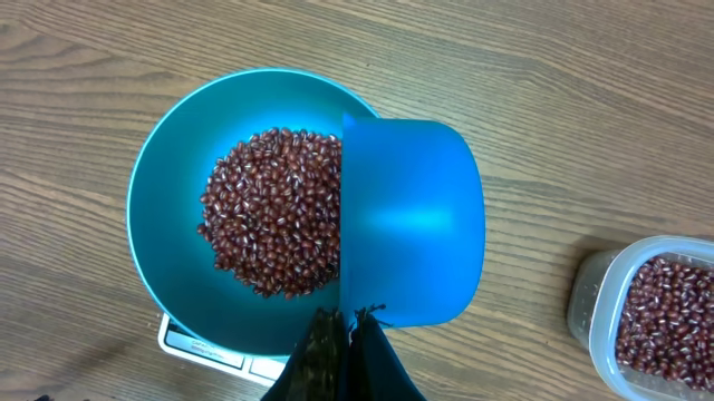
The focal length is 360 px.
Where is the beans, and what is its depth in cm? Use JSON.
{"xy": [273, 212], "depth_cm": 24.9}
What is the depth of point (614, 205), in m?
0.311
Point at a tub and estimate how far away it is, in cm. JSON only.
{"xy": [647, 323], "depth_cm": 28.7}
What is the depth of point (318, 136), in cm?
26.2
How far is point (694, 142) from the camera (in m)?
0.313
